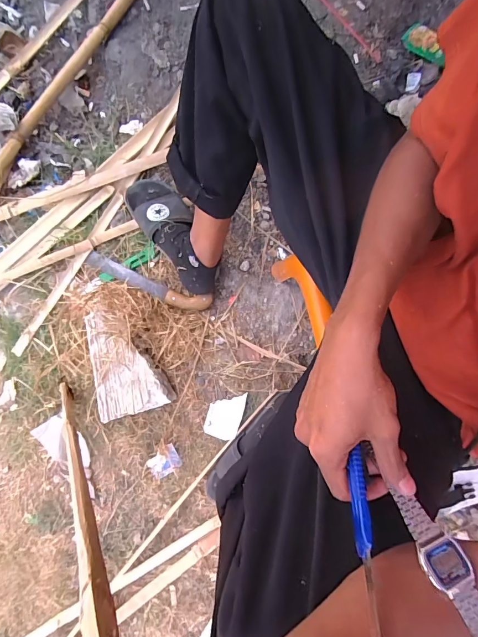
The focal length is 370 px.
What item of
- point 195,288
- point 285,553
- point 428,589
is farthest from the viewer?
point 195,288

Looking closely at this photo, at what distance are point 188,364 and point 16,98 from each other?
0.74 m

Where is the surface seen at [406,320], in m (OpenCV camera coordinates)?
(0.174, 0.002, 0.388)

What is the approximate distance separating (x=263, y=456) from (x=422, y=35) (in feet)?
3.21

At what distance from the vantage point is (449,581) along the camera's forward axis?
0.28 metres

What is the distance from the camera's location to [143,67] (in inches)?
32.29

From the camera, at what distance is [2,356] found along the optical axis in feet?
2.55

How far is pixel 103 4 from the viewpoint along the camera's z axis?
0.84 m

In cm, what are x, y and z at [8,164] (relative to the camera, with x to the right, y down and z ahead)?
(-50.5, -33.6, 78.3)

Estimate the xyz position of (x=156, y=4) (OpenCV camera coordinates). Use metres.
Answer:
(-0.194, -0.737, 0.832)

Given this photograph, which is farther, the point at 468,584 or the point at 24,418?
the point at 24,418

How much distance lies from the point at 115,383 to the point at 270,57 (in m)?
0.58

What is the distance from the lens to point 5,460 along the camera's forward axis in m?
0.76

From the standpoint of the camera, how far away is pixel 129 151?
767mm

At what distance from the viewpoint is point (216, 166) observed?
522 millimetres

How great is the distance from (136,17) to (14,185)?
0.49 m

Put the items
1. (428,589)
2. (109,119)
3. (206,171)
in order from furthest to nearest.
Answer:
(109,119) → (206,171) → (428,589)

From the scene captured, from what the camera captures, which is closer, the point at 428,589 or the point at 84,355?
the point at 428,589

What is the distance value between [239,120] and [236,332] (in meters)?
0.41

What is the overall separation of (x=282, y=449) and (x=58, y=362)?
0.55 m

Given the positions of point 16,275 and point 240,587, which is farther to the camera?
point 16,275

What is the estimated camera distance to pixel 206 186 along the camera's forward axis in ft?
1.77

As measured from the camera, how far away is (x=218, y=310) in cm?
76.8
